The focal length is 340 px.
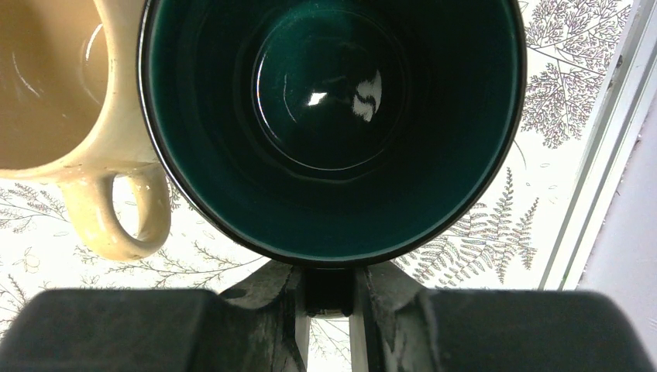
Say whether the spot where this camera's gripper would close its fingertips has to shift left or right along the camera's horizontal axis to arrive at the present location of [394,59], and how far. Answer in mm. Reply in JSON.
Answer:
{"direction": "right", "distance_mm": 28}

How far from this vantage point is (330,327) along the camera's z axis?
0.759 feet

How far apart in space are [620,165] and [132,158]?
314 mm

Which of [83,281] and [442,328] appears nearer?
[442,328]

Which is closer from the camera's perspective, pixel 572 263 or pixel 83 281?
pixel 83 281

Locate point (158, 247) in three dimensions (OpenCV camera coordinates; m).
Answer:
(-0.082, 0.027, 0.157)

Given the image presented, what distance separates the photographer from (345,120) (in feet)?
0.507

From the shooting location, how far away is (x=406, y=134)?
0.145m

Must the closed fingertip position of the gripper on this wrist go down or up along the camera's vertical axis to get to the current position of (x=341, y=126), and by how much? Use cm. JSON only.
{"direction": "up", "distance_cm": 4.7}

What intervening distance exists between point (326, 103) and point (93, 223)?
10.7 cm

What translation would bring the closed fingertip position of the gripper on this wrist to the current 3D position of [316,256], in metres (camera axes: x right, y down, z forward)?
(-0.004, 0.001, -0.051)

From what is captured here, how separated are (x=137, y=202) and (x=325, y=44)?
122mm

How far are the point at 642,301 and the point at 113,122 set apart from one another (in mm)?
390

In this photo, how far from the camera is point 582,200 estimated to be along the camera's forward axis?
0.214m

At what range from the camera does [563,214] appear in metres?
0.213

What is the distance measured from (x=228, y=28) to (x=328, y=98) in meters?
0.052

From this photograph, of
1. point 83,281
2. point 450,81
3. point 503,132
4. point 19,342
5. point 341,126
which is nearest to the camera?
point 19,342

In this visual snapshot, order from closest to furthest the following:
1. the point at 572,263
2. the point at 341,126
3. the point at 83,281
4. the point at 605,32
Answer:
1. the point at 341,126
2. the point at 605,32
3. the point at 83,281
4. the point at 572,263

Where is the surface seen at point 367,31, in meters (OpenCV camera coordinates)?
(0.016, -0.069, 0.144)

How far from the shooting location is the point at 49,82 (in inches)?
6.24

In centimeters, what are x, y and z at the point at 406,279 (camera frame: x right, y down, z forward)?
(1.9, 2.3, 8.5)

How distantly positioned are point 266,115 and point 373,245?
0.266ft

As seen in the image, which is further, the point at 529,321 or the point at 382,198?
the point at 382,198

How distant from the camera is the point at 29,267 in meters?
0.222

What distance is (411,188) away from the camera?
0.390ft

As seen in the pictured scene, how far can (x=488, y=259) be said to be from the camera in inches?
8.61

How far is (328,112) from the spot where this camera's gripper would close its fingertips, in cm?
5.4
